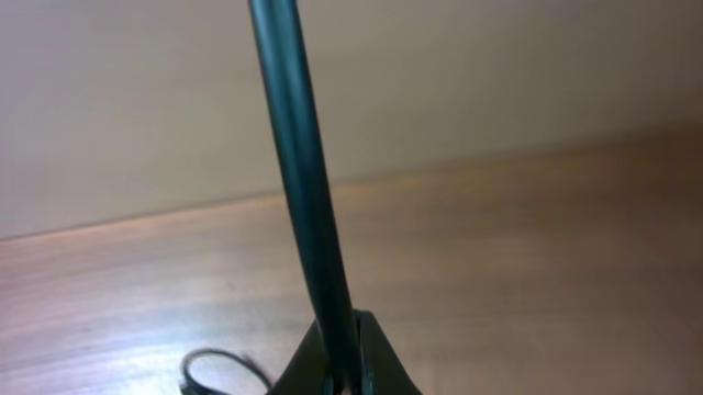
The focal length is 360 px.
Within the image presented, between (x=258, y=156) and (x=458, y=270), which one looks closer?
(x=458, y=270)

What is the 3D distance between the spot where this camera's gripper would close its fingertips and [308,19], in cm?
36.5

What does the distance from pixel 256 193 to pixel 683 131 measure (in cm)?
66.4

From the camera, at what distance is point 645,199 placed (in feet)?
1.554

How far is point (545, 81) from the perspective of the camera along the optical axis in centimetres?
45.6

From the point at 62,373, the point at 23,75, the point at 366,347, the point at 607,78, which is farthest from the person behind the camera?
the point at 62,373

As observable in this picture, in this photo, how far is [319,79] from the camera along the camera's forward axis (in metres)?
0.438

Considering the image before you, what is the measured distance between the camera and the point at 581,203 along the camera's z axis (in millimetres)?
488

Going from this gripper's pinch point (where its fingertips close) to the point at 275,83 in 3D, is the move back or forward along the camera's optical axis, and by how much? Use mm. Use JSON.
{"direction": "back", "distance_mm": 43}

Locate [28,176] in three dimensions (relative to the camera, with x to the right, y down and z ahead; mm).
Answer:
(-499, -32, 550)

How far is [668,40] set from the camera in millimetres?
415

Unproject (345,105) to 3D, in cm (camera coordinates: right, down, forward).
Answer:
(-0.3, -12.0, 47.2)

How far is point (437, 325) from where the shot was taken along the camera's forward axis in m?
0.434

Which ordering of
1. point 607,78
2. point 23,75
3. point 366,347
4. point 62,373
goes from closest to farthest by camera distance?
point 366,347
point 23,75
point 607,78
point 62,373

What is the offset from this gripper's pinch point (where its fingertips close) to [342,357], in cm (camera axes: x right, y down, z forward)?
(-0.1, -0.5, -2.9)

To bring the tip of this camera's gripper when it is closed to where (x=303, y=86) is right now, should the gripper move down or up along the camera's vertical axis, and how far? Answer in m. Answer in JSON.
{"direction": "up", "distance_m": 0.051}

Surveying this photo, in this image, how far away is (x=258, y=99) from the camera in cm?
45.8

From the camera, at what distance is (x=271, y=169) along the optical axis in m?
0.566

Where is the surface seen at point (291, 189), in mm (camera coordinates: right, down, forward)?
(-9, -1, 58)

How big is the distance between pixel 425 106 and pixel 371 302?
271mm

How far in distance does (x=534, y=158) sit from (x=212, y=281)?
525 mm

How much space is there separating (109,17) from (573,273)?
60.1 centimetres

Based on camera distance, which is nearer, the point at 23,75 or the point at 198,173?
the point at 23,75

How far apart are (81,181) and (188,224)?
6.91 inches

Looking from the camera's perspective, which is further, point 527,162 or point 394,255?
point 527,162

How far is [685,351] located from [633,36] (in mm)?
351

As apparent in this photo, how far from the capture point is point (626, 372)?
0.369 metres
